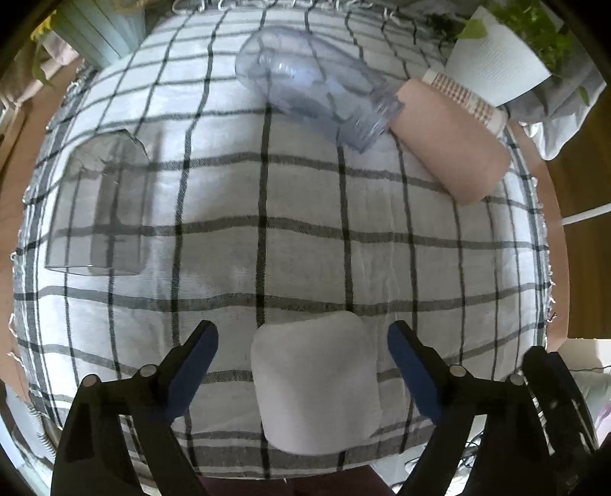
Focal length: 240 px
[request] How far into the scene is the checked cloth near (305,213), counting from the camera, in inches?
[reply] roughly 6.3 inches
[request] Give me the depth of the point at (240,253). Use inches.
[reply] roughly 5.9 inches
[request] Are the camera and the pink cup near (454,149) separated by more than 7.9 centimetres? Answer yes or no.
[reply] yes
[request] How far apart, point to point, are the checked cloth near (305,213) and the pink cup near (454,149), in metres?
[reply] roughly 0.126 metres
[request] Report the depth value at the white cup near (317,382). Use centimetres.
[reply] roughly 12.9 centimetres
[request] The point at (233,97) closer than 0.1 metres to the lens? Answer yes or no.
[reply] no
